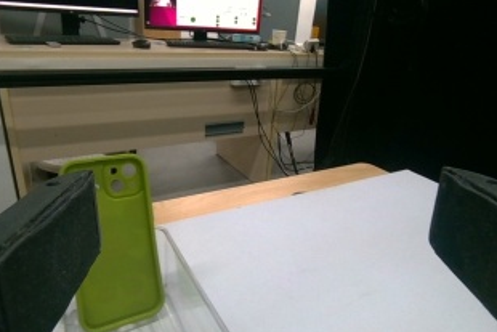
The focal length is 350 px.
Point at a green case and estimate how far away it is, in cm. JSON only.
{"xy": [121, 292], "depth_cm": 31.7}
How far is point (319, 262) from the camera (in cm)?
42.1
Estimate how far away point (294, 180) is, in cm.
68.3
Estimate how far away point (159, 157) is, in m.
2.29
